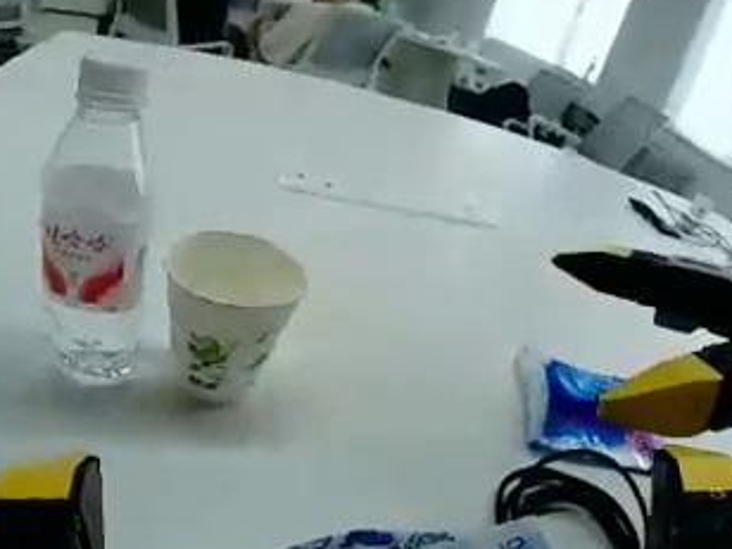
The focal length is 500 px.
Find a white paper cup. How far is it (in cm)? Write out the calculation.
Location: (234, 288)
Edges: (236, 234), (236, 398)
Span in the image = 398 - 234 = 164 px
True span ≈ 9.3 cm
Depth = focal length * true span / span in the image = 500 * 9.3 / 164 = 28.4 cm
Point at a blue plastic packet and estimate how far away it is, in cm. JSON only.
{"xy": [562, 390], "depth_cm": 34.4}
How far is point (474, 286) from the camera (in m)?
0.50
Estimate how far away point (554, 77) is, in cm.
289.2
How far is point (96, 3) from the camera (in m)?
4.11
